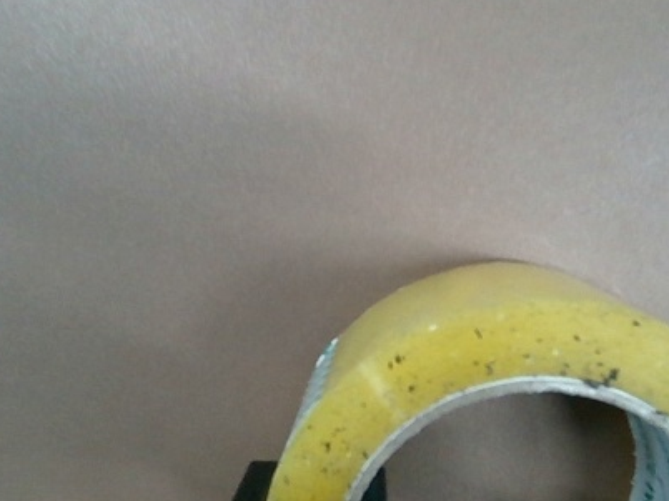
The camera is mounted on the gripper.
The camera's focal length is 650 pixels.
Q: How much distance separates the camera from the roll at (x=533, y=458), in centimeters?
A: 17.2 cm
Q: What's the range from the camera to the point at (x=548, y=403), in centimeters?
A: 17.0 cm
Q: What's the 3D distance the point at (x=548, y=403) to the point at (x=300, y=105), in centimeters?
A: 10.3 cm
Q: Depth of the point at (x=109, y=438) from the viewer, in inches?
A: 7.4 in
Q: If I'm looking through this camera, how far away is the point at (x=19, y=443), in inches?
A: 7.5 in
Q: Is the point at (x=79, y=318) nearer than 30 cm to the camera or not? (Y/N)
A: Y
